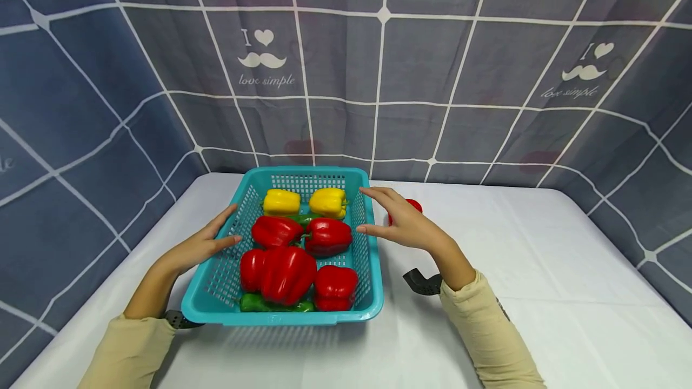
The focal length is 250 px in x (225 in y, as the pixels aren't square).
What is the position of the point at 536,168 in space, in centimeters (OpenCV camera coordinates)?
(50.1, -7.6, 66.4)

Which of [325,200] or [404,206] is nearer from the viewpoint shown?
[404,206]

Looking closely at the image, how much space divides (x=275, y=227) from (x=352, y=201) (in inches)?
7.54

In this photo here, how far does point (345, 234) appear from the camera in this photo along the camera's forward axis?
0.502 m

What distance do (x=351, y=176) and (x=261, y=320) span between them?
348 mm

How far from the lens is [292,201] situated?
0.539 m

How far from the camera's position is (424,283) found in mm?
356

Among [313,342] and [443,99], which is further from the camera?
[443,99]

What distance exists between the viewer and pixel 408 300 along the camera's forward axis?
43.7cm

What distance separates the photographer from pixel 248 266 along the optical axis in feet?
1.340

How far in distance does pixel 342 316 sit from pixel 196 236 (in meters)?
0.253

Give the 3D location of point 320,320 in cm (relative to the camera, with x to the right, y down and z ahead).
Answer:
(-3.6, 17.8, 31.7)

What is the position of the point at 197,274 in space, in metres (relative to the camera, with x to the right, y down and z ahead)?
(-0.213, 0.125, 0.351)

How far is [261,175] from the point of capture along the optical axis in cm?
55.3

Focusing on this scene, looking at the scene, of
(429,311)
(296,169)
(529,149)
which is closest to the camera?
(429,311)

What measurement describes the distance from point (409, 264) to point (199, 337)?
37.5 centimetres

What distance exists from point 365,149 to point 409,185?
179 millimetres

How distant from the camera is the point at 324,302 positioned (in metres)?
0.356

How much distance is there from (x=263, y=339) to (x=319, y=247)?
0.177m

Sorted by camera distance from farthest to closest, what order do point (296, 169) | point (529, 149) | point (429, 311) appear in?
point (529, 149) → point (296, 169) → point (429, 311)

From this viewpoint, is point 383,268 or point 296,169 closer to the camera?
point 383,268

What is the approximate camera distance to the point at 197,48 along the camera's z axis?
0.476 meters

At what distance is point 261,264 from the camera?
1.341 feet
